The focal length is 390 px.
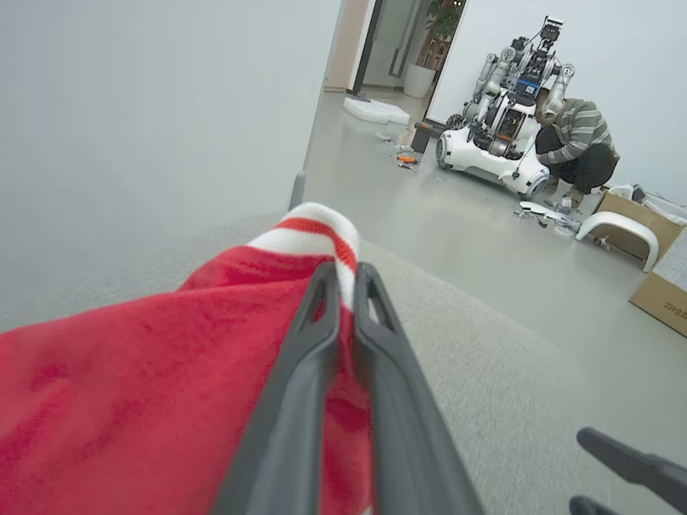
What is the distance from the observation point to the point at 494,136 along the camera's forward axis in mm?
2458

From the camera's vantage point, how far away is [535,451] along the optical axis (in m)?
0.33

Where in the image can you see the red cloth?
(67, 393)

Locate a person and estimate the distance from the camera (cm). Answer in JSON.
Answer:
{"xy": [574, 143], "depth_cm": 219.5}

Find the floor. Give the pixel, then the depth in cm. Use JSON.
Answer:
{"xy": [460, 244], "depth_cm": 168.7}

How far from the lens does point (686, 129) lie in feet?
8.30

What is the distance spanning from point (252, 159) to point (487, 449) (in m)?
0.79

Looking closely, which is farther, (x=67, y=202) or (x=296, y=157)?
(x=296, y=157)

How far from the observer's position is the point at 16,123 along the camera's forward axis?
1.567 feet

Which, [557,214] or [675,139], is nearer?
[557,214]

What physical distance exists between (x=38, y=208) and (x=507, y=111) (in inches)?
98.67

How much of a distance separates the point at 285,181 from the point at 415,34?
424.0 cm

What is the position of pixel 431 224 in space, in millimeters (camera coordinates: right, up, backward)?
(413, 156, -1806)

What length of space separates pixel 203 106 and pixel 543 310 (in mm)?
1286

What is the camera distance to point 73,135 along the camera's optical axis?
548 mm

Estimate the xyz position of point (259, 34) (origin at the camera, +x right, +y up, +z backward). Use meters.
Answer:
(-0.167, 0.446, -0.749)

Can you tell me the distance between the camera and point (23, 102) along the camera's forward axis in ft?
1.56

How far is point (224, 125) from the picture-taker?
2.587 feet

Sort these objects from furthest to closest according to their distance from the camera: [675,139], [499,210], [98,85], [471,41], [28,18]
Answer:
[471,41]
[675,139]
[499,210]
[98,85]
[28,18]

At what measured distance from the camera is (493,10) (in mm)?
3040
